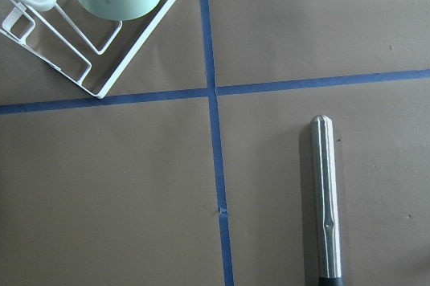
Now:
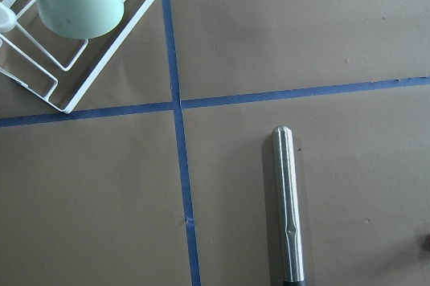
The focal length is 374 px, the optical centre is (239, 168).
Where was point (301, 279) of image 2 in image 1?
[337, 275]
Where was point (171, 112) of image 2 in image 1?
[206, 98]
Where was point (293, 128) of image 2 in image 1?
[333, 118]
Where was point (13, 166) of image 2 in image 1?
[45, 152]
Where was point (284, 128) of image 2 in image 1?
[324, 117]
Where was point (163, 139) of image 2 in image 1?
[197, 127]
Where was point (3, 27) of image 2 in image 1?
[42, 6]
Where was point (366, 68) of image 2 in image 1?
[411, 55]
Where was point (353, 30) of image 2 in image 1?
[399, 15]
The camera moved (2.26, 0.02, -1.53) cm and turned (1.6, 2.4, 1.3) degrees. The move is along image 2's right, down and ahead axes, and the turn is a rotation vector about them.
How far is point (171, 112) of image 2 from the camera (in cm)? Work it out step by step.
Same point in image 1: (206, 98)
Lens distortion: small
Corrected for the turn = (206, 98) rotated by (-1.6, -2.4, -1.3) degrees = (189, 109)
Disparity in x = 189 − 171 = 18 px
Pixels from centre = 189 − 239 = -50 px
Depth = (focal length × move right − pixels from centre × move ahead) / disparity = (374 × 2.26 − (-50) × (-1.53)) / 18 = (845.24 − 76.5) / 18 = 768.74 / 18 = 42.7 cm
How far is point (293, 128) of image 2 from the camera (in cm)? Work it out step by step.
Same point in image 1: (333, 118)
Lens distortion: small
Corrected for the turn = (333, 118) rotated by (-1.6, -2.4, -1.3) degrees = (315, 127)
Disparity in x = 315 − 293 = 22 px
Pixels from centre = 315 − 239 = 76 px
Depth = (focal length × move right − pixels from centre × move ahead) / disparity = (374 × 2.26 − 76 × (-1.53)) / 22 = (845.24 − (-116.28)) / 22 = 961.52 / 22 = 43.7 cm
